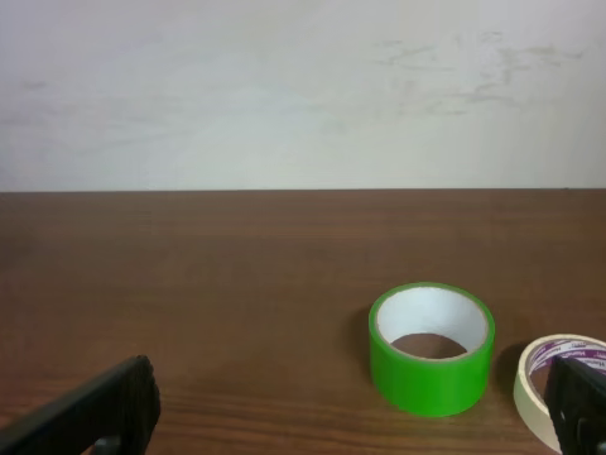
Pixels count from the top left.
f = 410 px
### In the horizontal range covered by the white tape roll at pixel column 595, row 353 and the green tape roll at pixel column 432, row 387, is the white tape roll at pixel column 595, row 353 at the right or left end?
right

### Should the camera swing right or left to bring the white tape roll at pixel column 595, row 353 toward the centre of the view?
right

